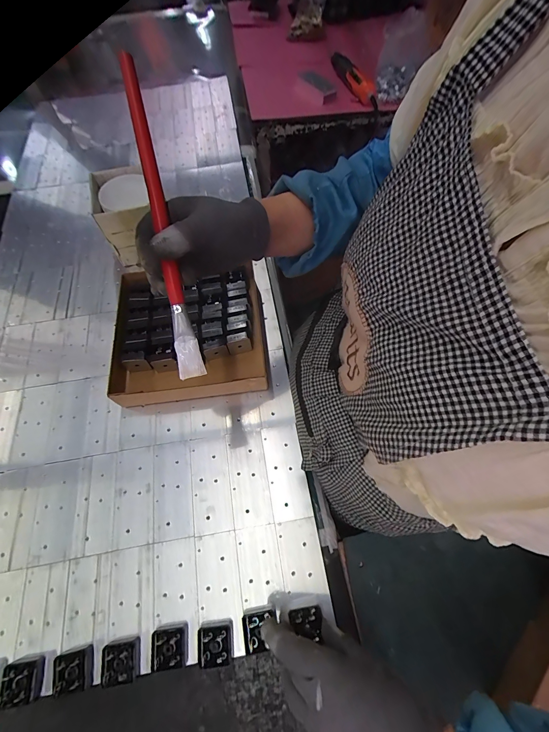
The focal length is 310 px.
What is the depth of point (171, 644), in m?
0.325
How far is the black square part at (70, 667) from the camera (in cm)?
32.6
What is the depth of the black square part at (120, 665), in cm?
33.0
